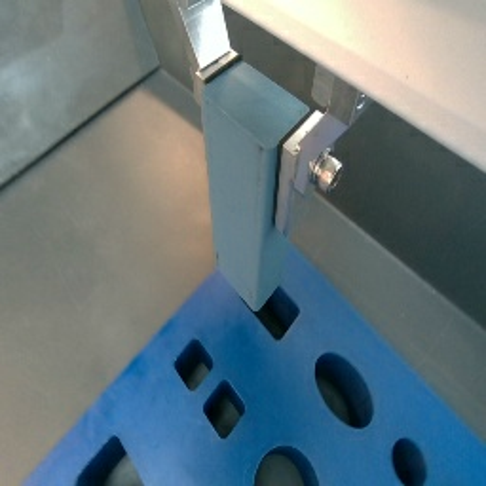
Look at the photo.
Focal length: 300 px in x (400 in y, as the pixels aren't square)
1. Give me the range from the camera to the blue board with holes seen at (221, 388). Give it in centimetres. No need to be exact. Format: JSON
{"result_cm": 22}
